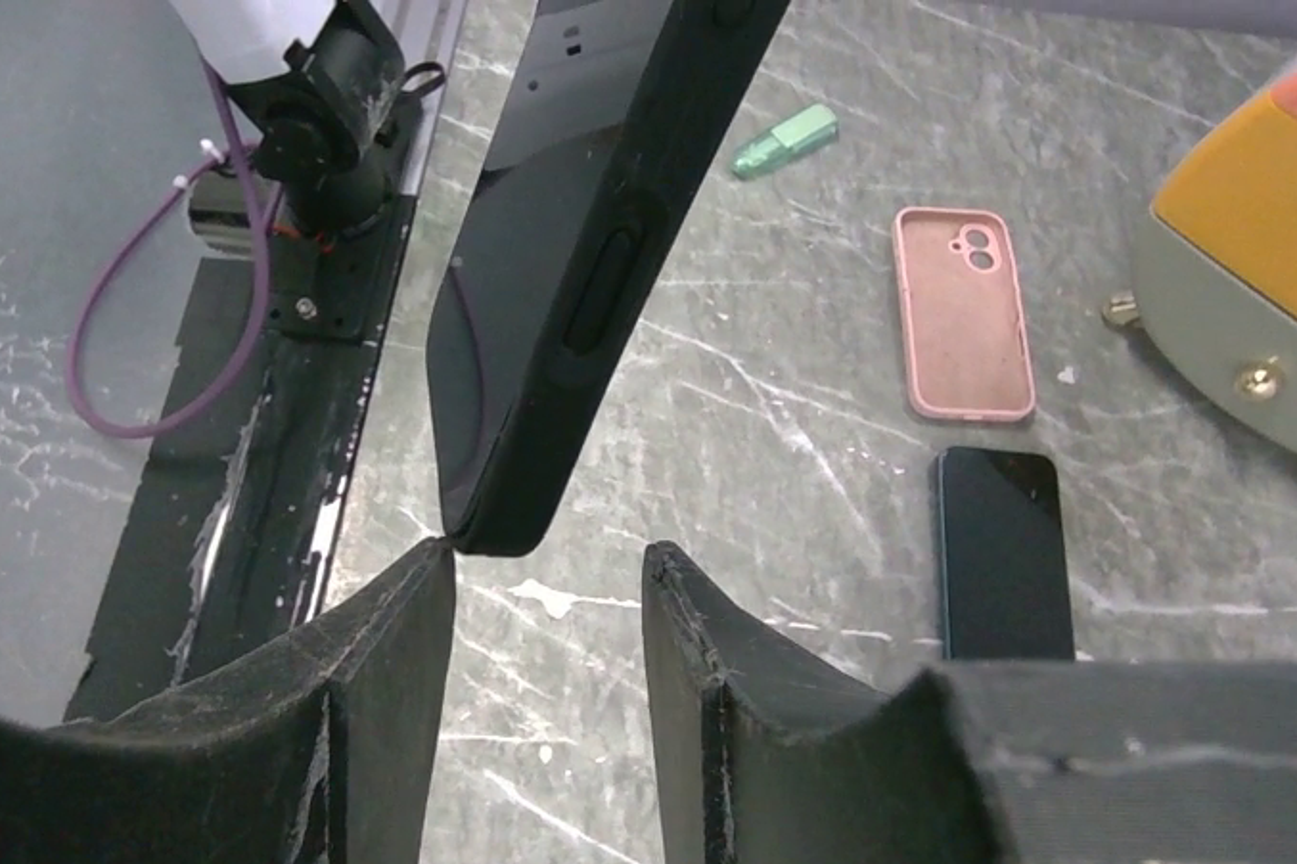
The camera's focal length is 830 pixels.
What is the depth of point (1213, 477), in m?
0.50
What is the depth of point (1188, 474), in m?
0.50
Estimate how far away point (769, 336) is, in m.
0.53
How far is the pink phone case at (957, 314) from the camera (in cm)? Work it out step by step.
Actual size ≈ 8.0 cm
Opposite edges: (903, 320), (1022, 308)
Apparent size = √((1022 - 903)² + (320 - 308)²) = 120 px
Distance = focal length × actual size / apparent size = 830 × 8.0 / 120 = 55.3 cm
